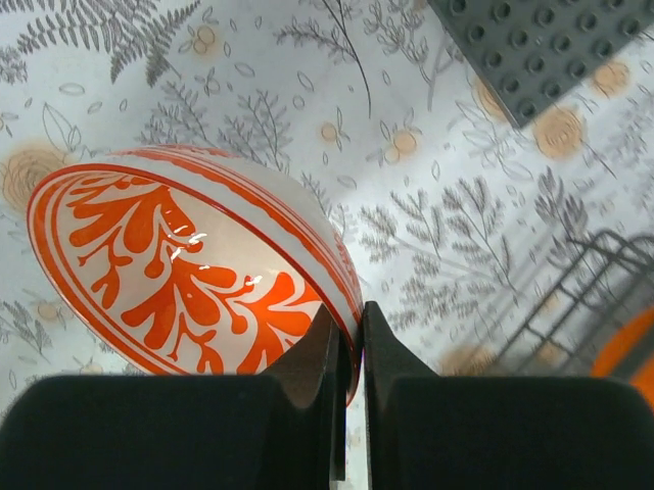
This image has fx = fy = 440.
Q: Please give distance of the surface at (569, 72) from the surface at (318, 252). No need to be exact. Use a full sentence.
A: A string stretched from the surface at (569, 72) to the surface at (318, 252) would measure 7 in.
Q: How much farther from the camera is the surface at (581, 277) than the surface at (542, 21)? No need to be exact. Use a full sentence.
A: The surface at (581, 277) is more remote from the camera than the surface at (542, 21) by 2 in.
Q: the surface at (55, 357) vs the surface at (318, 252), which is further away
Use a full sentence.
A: In terms of distance to the camera, between the surface at (55, 357) and the surface at (318, 252) the larger belongs to the surface at (55, 357).
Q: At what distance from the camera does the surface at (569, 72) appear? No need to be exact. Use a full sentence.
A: From the viewpoint of this photo, the surface at (569, 72) is 9 in away.
